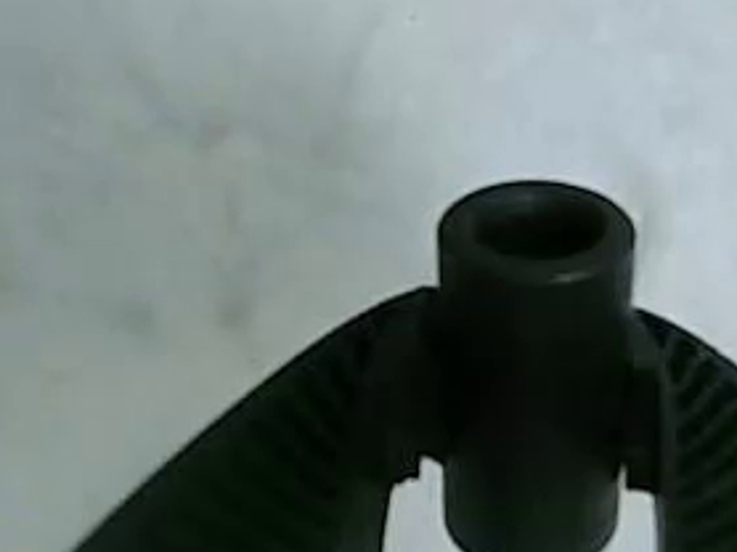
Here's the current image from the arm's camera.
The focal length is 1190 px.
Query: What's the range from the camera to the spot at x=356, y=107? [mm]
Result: About 199 mm
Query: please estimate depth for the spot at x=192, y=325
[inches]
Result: About 7.8 in
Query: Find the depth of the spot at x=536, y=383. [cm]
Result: About 12.1 cm
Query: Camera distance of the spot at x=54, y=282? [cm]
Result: About 20.3 cm
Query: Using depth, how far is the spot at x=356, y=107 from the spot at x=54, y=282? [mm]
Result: About 55 mm
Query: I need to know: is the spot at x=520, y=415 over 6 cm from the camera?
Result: Yep
